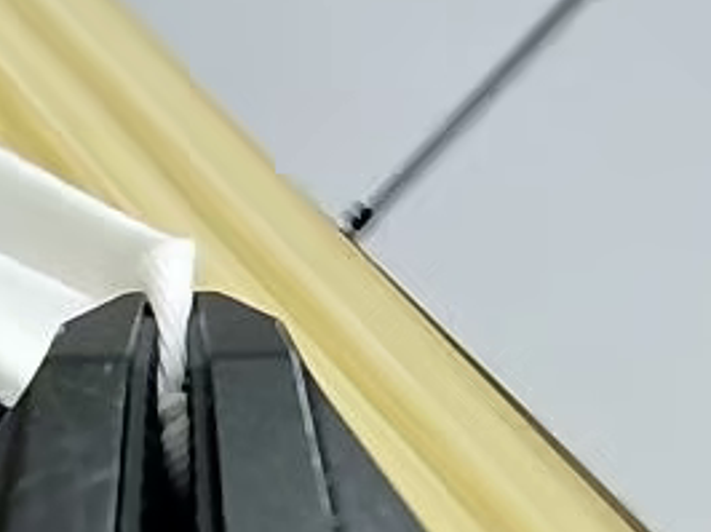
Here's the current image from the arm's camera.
How much greater is the camera distance to the spot at (33, 225) than to the spot at (25, 519) in mm? Number only. 59
Which is the far one, the spot at (257, 453) or the spot at (177, 86)? spot at (177, 86)
Distance between the spot at (257, 453) and the spot at (33, 225) please
I need it in mm. Number only. 67
Which is the far one, the spot at (455, 421) or the spot at (20, 140)? spot at (455, 421)
what is distance between the spot at (177, 86) and the spot at (455, 421)
I need it in mm. Number only. 418
Check whether the distance from the camera to the spot at (124, 396) exceeds 200mm. Write 1 for yes and 0 for no. 0
